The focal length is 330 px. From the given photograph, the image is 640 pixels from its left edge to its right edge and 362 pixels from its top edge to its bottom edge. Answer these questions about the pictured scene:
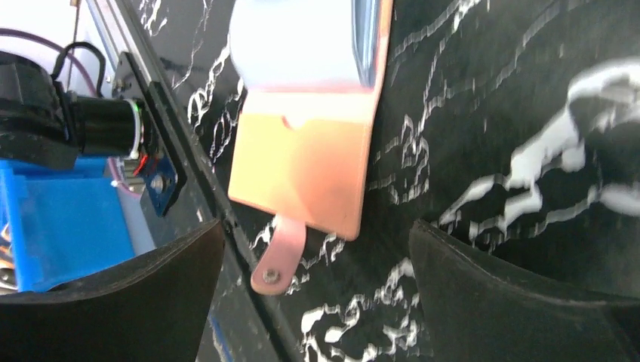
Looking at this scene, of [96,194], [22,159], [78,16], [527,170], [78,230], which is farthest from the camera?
[78,16]

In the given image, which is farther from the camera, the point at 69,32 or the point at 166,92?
the point at 69,32

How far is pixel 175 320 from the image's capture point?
0.10m

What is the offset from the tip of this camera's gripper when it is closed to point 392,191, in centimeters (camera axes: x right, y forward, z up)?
(3.7, 1.1, 1.5)

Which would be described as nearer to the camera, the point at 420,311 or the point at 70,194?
the point at 420,311

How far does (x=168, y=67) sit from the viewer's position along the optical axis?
0.31 metres

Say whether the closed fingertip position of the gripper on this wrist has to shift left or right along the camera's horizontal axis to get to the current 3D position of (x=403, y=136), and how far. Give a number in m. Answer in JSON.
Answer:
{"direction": "right", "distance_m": 0.041}

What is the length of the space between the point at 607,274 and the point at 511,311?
67 mm

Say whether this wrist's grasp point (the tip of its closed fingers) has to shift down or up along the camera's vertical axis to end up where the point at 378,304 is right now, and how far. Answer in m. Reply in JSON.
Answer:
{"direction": "down", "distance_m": 0.044}

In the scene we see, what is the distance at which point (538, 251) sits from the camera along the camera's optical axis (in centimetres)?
12.0

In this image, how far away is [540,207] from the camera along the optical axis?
119mm

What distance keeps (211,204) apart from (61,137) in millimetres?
141

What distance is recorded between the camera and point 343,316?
0.19 m

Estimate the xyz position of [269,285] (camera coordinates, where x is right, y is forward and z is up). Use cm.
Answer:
(-2.8, 17.6, -5.5)

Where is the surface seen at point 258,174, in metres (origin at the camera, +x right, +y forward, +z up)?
(-0.039, 0.206, 0.006)

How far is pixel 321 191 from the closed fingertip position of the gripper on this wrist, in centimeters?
3.0

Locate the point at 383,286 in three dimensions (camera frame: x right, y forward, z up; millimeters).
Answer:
(32, 168, -53)

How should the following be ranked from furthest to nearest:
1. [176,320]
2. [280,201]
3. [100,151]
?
[100,151]
[280,201]
[176,320]

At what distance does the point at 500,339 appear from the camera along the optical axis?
7.4cm

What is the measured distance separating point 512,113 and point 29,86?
34.8cm

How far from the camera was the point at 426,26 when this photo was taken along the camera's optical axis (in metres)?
0.14

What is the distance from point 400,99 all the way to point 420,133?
20 mm

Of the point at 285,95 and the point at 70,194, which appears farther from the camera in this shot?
the point at 70,194

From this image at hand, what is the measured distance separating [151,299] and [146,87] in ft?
1.10

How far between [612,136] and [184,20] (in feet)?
1.01

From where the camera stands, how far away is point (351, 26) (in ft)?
0.47

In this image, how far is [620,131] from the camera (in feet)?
0.34
